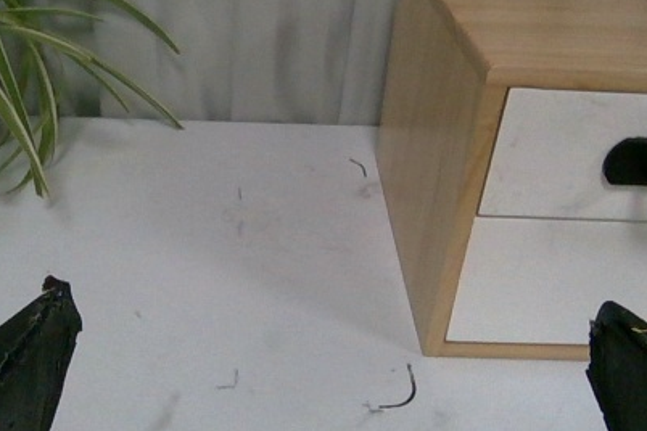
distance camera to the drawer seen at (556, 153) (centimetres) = 34
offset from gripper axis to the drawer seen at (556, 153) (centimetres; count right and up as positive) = [15, -10]
